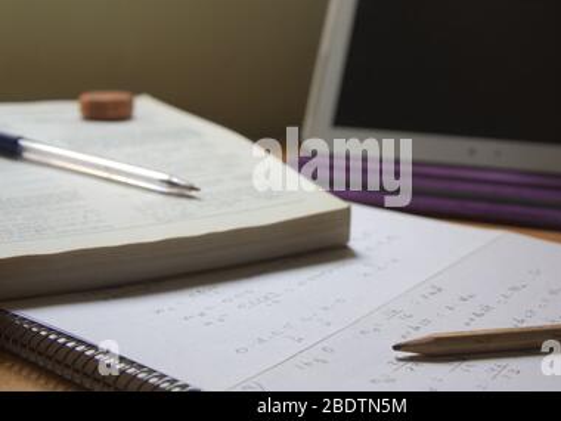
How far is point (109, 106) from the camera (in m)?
0.859
